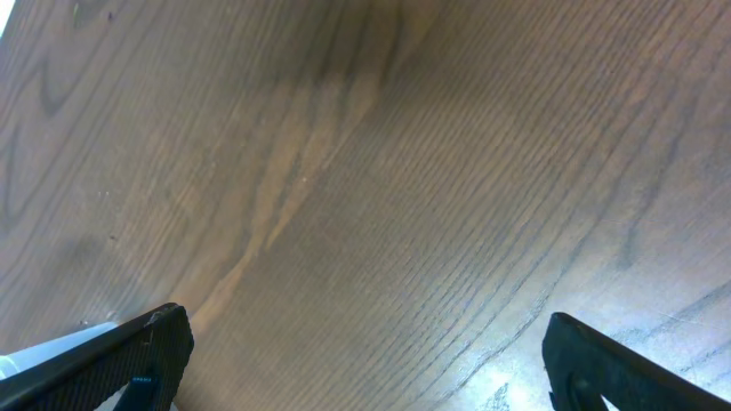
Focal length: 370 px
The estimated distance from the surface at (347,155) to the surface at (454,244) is 9cm.
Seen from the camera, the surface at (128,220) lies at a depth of 33cm.
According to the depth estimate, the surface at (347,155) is 26cm from the camera.
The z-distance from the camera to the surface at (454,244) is 24cm.
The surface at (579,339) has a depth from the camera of 8cm.
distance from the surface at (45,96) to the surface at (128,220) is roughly 15cm
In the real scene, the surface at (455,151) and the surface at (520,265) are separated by 8cm, point to point.
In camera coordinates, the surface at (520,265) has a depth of 23cm.
